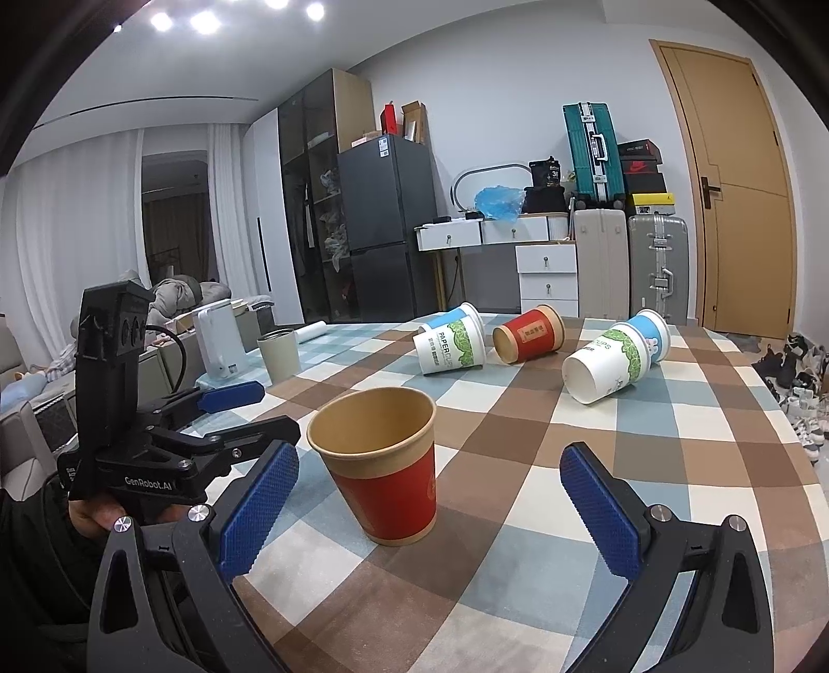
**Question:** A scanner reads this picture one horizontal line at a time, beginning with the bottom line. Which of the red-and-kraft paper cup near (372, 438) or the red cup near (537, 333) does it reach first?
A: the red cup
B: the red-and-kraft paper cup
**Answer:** B

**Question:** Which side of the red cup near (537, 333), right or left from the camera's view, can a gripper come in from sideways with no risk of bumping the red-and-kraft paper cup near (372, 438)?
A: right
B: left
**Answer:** A

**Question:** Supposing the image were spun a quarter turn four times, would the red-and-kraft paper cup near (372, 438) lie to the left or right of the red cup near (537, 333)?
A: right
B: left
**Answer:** B

